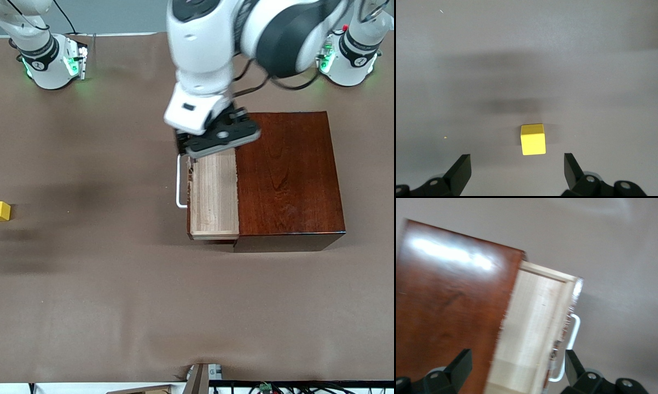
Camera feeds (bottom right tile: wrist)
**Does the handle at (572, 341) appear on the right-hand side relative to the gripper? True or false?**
True

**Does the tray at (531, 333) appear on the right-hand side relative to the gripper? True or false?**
True

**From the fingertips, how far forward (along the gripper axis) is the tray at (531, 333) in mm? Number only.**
228

